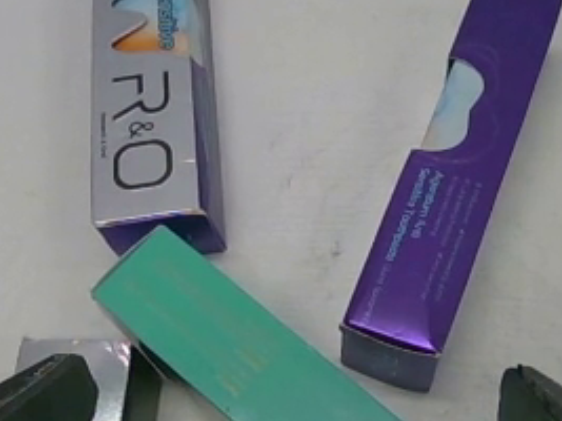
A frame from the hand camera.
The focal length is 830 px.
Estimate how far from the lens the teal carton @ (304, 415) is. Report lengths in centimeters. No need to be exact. 29
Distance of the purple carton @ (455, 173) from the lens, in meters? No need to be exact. 0.33
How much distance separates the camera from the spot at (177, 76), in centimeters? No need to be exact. 38
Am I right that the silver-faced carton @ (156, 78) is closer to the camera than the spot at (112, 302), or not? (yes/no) no
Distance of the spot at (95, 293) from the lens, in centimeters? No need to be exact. 33
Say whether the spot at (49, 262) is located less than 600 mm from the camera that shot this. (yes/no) yes
